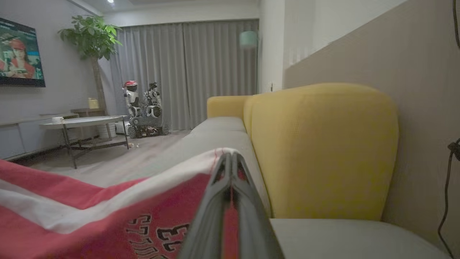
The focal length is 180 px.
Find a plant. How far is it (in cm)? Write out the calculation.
Location: (90, 36)
Edges: (77, 51), (105, 23)
Span in the image = √((105 - 77)² + (51 - 23)²) = 40 px
Physical span ≈ 62.9 cm
Depth = focal length · physical span / span in the image = 180 · 62.9 / 40 = 283.1 cm
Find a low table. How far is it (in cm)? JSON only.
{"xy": [83, 122], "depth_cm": 176.5}
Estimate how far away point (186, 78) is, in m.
3.552
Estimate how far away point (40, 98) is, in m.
2.159
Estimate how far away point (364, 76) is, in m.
0.604
